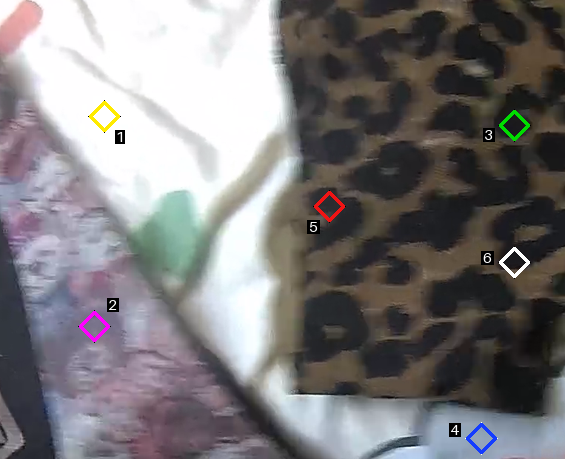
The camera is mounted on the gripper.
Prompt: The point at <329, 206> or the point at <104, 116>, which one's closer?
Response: The point at <329, 206>

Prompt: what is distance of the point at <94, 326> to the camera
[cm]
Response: 21.6 cm

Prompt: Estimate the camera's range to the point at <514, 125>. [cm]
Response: 18.0 cm

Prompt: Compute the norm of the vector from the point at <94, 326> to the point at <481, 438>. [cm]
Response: 15.7 cm

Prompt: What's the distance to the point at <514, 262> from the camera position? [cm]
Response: 18.1 cm

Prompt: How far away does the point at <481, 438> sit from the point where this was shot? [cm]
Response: 17.7 cm

